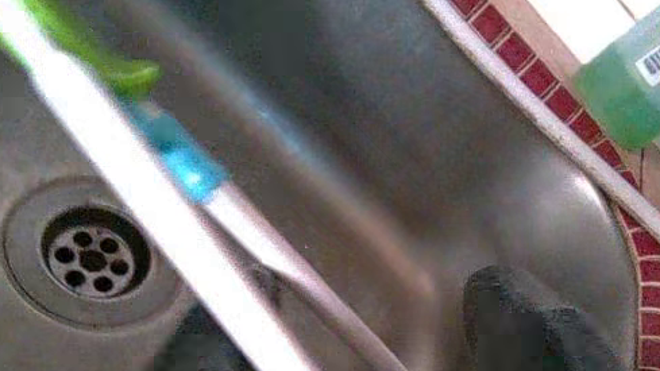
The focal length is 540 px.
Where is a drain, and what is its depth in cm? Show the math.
Pixel: (83, 262)
Endpoints: (29, 195), (129, 321)
Apparent size = √((129 − 29)² + (321 − 195)²) = 161 px
Physical size ≈ 8.3 cm
Depth = focal length × physical size / apparent size = 540 × 8.3 / 161 = 27.8 cm
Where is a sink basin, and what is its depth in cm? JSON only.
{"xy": [394, 165], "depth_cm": 33.8}
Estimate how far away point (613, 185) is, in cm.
27.5
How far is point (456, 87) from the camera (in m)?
0.291
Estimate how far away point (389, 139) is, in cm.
32.9
